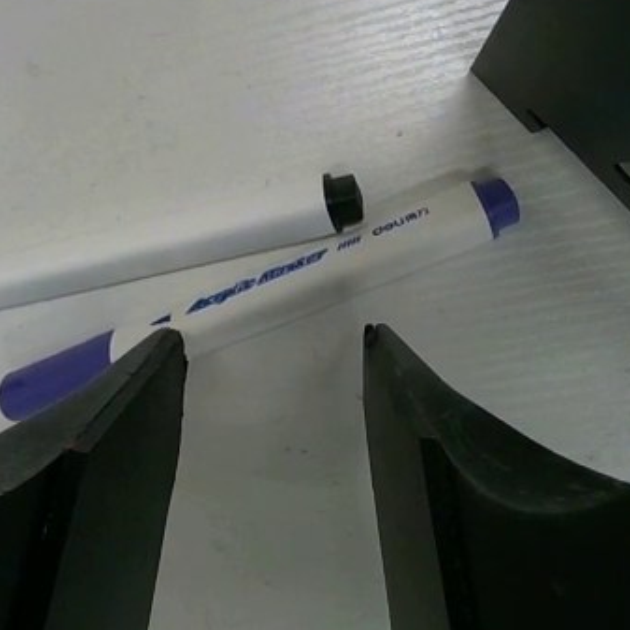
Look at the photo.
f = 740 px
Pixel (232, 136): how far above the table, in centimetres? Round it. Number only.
0
